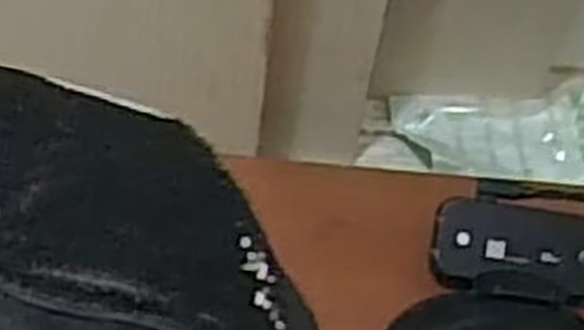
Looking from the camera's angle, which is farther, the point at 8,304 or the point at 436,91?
the point at 436,91

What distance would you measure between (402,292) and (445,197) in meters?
0.063

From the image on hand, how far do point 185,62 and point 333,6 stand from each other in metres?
0.093

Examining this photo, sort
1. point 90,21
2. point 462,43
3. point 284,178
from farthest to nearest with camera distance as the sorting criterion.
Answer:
point 462,43 > point 284,178 > point 90,21

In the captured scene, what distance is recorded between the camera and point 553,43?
0.794 m

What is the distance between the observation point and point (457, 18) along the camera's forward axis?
2.491 feet

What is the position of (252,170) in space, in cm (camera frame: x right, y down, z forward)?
(-2.5, 0.4, 70.7)

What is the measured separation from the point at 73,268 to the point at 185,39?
1.710 feet

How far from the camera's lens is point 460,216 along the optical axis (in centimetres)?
67.9

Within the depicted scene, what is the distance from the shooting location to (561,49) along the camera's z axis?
0.808 m

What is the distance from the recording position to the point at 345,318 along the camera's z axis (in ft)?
2.188

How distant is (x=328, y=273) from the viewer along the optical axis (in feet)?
2.235

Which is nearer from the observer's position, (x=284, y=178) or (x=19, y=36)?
(x=19, y=36)

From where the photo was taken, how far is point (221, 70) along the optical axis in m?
0.662

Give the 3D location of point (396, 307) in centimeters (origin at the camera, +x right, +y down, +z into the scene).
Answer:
(6.2, 8.4, 66.6)

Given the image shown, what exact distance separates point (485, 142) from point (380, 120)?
0.077m

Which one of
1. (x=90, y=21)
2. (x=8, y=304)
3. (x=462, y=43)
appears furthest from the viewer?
(x=462, y=43)

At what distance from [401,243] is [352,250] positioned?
0.030 m

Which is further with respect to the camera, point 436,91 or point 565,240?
point 436,91

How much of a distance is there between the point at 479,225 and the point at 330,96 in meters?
0.128

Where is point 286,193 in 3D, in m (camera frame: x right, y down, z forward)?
(-0.004, 0.017, 0.698)

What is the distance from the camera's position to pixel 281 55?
698 millimetres

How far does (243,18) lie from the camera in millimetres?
628
